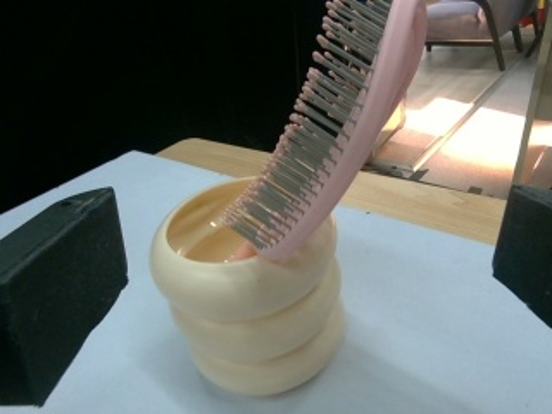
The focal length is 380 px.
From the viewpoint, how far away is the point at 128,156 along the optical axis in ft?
1.86

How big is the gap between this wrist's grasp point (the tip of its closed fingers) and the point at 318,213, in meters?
0.02

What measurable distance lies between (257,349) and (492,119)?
231.3cm

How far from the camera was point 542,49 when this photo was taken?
1137mm

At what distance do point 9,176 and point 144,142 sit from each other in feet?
1.30

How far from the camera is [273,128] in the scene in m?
1.35

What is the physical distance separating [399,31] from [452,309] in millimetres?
204

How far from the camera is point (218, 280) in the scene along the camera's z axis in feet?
0.56

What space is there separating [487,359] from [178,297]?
7.02 inches

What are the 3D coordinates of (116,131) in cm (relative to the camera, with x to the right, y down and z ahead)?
(-51.1, -24.1, 120.7)

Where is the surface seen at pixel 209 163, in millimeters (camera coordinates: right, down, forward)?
(-93, -62, 530)

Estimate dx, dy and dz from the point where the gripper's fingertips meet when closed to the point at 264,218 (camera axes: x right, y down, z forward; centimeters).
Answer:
(-1.5, -0.2, 4.0)

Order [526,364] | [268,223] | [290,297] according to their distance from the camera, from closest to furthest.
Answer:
[268,223]
[290,297]
[526,364]

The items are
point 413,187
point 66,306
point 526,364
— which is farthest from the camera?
point 413,187

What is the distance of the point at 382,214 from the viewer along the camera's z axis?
373 millimetres

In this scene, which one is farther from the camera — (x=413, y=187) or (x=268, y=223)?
(x=413, y=187)

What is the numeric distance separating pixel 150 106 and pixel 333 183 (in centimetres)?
126.3

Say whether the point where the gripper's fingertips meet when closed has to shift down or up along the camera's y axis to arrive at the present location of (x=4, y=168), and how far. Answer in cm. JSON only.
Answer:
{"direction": "up", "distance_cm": 11.4}

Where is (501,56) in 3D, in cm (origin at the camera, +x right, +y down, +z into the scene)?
(171.9, -115.3, 281.2)

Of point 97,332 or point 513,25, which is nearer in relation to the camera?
point 97,332

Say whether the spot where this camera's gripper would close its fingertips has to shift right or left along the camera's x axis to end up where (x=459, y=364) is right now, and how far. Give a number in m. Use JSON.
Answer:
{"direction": "right", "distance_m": 0.096}

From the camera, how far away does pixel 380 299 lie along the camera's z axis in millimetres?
265

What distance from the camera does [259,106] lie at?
1306 millimetres

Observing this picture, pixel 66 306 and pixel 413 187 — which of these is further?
pixel 413 187

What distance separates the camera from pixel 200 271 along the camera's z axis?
17.3 centimetres

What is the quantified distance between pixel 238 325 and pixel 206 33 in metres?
1.20

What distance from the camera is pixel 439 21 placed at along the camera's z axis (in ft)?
9.36
